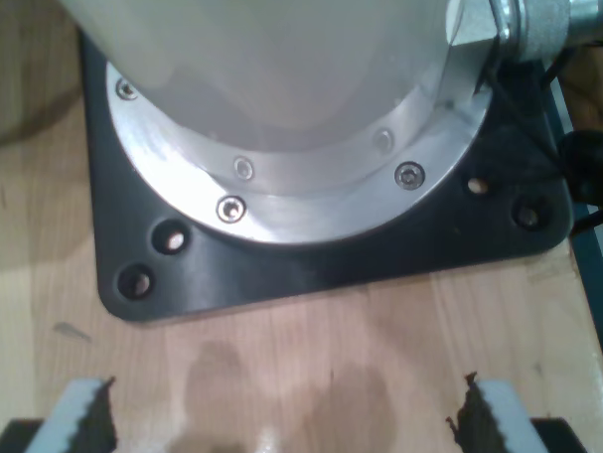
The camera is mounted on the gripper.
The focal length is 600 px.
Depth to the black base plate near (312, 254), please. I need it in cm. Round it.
19 centimeters
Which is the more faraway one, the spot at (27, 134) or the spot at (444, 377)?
The spot at (27, 134)
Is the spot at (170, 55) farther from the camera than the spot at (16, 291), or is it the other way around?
The spot at (16, 291)
